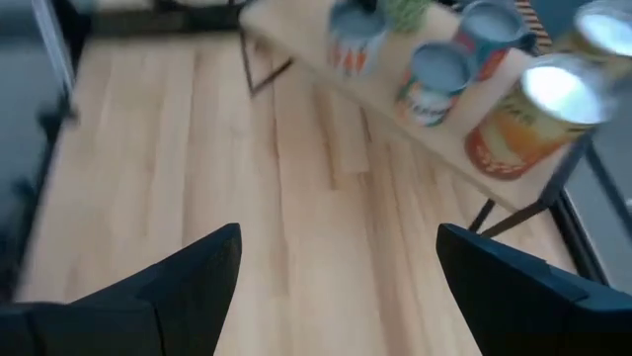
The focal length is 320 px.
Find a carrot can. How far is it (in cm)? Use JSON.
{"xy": [551, 107], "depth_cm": 23.7}
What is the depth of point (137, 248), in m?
0.427
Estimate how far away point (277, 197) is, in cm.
46.5
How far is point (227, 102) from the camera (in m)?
0.534
